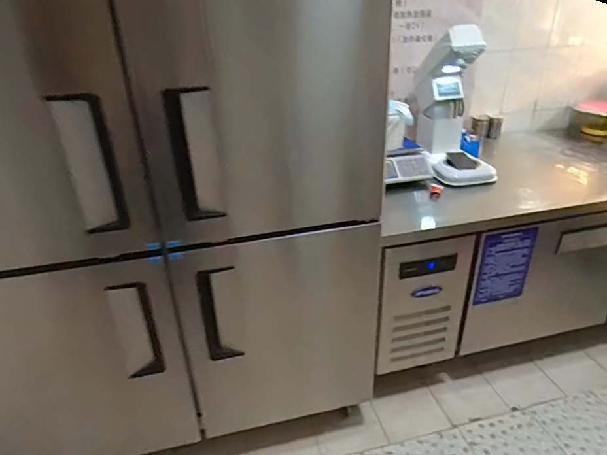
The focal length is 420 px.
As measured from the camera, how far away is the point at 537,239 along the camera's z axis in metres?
1.460

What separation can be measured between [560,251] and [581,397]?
0.615 meters

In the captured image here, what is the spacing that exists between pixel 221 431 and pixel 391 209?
105.4 cm

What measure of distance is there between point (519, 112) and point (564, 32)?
54.0 centimetres

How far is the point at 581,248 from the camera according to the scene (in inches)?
60.09

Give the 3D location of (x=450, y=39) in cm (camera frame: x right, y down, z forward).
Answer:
(52.0, -66.6, 150.1)

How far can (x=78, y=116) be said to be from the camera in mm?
926

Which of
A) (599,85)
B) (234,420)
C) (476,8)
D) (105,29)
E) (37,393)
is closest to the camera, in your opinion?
(105,29)

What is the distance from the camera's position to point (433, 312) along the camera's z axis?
150.0 cm

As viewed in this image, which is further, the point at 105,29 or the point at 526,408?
the point at 526,408

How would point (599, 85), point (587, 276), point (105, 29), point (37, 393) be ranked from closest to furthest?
point (105, 29) → point (37, 393) → point (587, 276) → point (599, 85)

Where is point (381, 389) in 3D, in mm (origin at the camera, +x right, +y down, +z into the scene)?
(298, 620, 1617)

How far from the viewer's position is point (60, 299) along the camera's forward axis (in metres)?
1.104

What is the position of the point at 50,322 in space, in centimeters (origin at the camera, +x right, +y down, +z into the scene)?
(-69.2, 26.1, 116.1)

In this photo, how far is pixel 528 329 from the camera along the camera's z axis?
66.05 inches

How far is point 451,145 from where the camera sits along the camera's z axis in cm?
171.6

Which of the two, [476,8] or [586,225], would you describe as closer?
[586,225]

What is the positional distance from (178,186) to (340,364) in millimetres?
886

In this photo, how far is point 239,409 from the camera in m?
1.448

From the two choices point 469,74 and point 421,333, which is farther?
point 469,74

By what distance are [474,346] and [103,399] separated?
1335 millimetres

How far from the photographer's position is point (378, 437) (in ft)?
4.967

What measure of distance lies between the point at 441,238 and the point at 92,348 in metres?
1.106
